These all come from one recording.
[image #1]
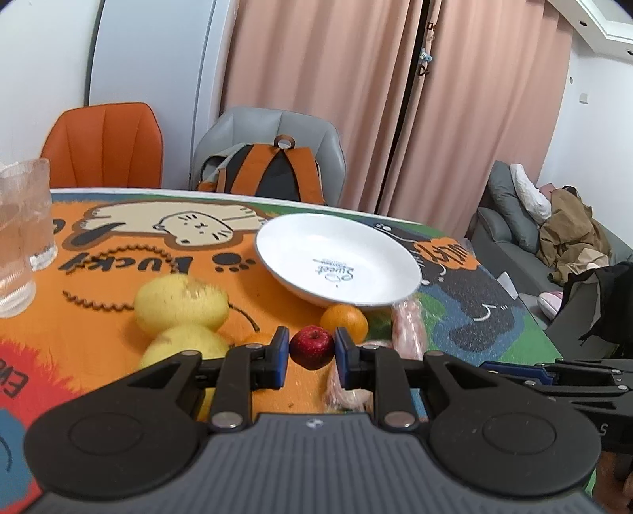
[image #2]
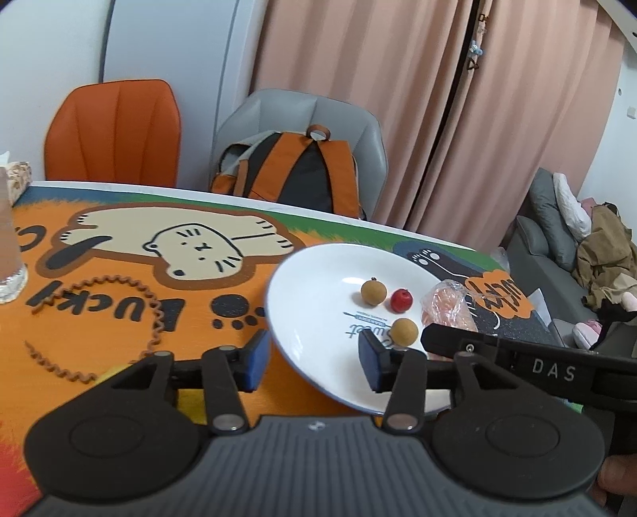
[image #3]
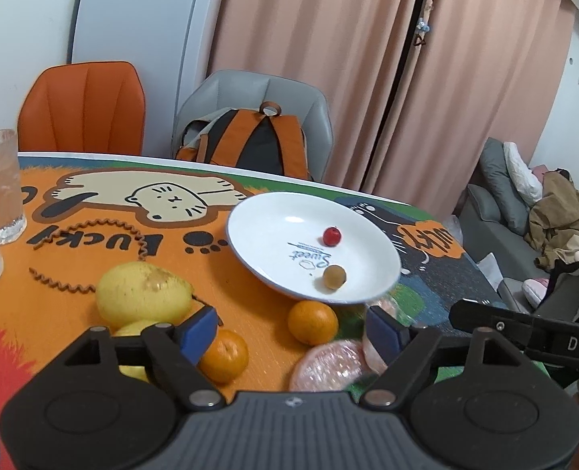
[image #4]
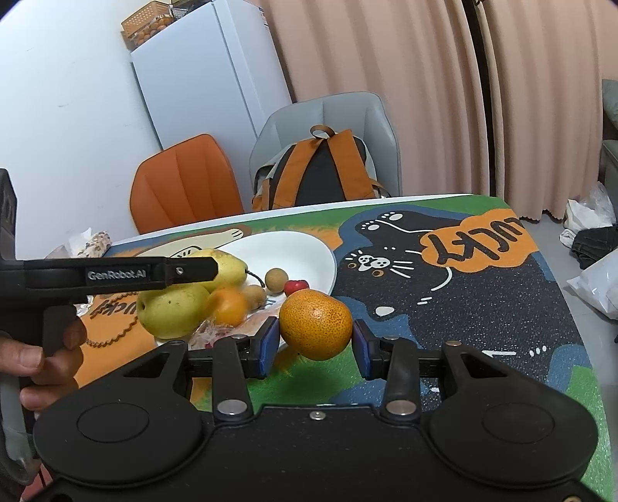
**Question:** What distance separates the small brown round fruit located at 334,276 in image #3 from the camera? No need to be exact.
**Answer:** approximately 313 mm

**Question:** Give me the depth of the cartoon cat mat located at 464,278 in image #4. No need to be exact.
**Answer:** approximately 269 mm

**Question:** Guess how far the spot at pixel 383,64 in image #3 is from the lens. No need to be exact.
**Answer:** approximately 1373 mm

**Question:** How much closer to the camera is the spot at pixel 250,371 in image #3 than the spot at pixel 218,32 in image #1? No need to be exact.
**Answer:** 564 mm

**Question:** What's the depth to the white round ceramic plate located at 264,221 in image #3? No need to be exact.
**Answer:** approximately 380 mm

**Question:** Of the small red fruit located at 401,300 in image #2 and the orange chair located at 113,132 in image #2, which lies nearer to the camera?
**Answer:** the small red fruit

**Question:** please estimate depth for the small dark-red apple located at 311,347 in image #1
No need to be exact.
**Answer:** approximately 129 mm

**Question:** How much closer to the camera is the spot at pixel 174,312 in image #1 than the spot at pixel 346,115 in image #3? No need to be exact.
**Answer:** 1356 mm

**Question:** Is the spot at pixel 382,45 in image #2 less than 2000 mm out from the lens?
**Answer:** yes

